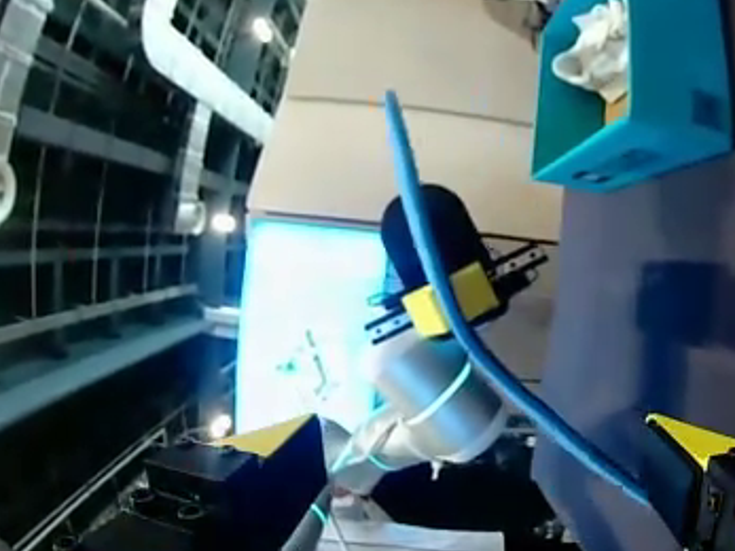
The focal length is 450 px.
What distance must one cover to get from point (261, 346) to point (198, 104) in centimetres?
449.0

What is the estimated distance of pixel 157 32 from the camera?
359.7cm

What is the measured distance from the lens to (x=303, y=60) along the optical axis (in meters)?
2.211

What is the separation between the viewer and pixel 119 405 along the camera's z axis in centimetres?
486.6

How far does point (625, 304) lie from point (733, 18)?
0.452m

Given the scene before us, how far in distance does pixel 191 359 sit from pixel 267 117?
364.5 cm

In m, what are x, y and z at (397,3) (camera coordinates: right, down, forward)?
(0.083, -1.497, 2.149)

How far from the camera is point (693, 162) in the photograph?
16.53 inches

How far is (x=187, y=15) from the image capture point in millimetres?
4609

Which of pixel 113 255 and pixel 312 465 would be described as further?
pixel 113 255

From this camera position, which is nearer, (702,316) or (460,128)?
(702,316)

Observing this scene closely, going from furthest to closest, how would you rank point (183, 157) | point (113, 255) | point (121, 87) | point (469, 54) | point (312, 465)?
point (183, 157) > point (113, 255) > point (121, 87) > point (469, 54) > point (312, 465)

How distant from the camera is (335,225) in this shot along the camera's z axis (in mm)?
1971

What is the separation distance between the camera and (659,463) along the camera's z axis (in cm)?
8.8

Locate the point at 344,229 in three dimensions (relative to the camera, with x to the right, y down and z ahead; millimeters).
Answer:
(-104, -195, 1940)

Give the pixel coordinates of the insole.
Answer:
(426, 223)

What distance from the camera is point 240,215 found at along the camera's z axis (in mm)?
6491

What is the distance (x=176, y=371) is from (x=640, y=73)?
6.670 meters
